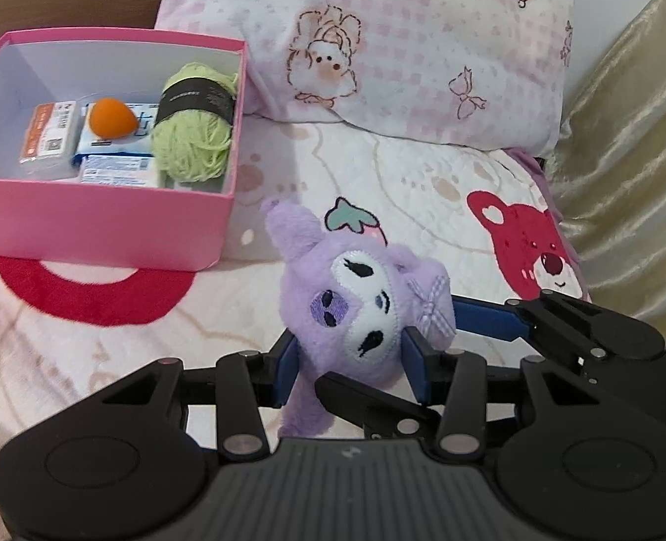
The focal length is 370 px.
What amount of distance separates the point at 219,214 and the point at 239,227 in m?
0.107

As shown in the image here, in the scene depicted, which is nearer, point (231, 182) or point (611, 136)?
point (231, 182)

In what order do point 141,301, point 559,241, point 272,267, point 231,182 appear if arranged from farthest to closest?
point 559,241
point 272,267
point 141,301
point 231,182

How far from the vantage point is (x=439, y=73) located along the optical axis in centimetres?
43.0

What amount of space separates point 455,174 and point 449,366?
1.451ft

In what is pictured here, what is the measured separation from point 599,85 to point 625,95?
8.3 cm

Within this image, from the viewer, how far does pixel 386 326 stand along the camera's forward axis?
5.94 inches

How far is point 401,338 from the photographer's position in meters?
0.151

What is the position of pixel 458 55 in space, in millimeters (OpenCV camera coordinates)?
(171, -294, 424)

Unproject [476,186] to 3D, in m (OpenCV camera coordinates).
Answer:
(0.208, -0.120, 0.500)

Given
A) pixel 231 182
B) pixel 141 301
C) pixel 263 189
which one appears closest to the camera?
pixel 231 182

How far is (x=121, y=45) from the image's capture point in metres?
0.277

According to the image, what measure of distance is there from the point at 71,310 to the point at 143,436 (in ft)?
0.844

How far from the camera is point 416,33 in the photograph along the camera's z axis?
0.397m

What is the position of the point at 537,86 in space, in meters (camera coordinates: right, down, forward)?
(0.327, -0.293, 0.474)

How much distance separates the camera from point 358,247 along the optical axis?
16.1 centimetres

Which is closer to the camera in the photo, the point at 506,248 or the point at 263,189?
the point at 263,189

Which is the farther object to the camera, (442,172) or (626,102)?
(626,102)

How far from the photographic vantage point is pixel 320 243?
0.519ft

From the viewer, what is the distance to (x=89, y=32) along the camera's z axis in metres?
0.251

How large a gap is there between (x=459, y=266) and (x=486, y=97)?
0.857ft

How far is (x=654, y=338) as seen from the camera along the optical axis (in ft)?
0.408

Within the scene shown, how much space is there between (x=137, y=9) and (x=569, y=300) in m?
0.541
